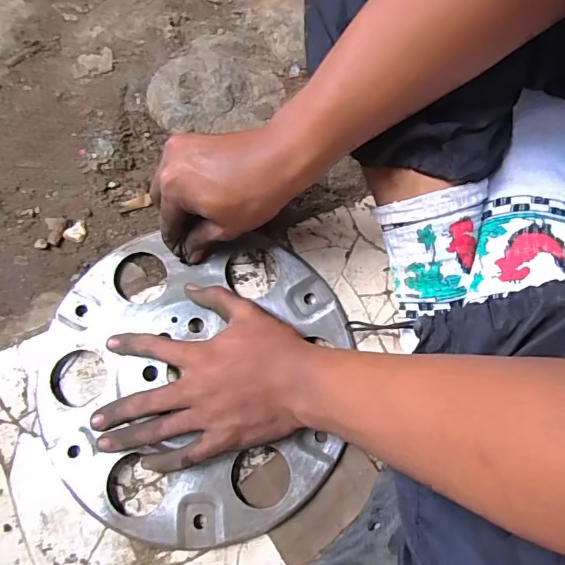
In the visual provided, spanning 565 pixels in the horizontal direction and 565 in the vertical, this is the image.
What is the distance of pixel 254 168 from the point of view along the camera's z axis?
0.34m

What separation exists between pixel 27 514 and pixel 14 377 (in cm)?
10.9

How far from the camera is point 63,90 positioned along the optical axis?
47.5 centimetres

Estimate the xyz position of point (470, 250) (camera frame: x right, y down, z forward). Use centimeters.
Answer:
(14.0, -2.4, 35.5)

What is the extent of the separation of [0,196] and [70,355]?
17.4 cm

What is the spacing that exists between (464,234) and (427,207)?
3.5 centimetres

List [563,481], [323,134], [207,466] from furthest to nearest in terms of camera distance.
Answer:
[207,466], [323,134], [563,481]

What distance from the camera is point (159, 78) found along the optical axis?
0.46 m

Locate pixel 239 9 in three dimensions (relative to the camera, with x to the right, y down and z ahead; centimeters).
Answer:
(-4.7, -29.6, 51.0)

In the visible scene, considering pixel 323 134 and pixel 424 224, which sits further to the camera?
pixel 424 224

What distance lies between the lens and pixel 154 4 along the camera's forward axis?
19.63 inches

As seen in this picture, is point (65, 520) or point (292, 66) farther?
point (292, 66)

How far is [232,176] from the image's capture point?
34.1 centimetres

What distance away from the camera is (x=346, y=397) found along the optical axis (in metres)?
0.29

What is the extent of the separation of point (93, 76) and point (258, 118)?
178mm

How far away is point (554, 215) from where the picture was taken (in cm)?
33.9

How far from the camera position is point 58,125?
1.543ft

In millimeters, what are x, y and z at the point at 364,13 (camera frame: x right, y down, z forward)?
(49, -161, 282)

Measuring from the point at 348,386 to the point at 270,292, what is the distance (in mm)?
151

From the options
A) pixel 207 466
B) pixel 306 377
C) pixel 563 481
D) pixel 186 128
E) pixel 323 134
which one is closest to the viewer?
pixel 563 481

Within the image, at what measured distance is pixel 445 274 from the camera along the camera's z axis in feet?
1.18

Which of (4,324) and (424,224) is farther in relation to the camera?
(4,324)

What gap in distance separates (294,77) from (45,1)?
287 mm
